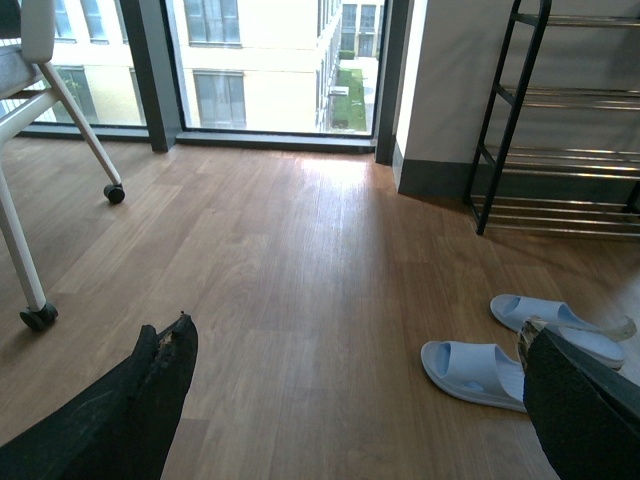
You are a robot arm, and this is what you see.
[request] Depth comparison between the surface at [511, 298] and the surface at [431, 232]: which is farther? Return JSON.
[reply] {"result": "surface at [431, 232]"}
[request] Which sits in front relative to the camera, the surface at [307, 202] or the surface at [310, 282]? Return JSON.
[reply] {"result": "surface at [310, 282]"}
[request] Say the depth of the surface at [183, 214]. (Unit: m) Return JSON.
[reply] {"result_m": 1.144}
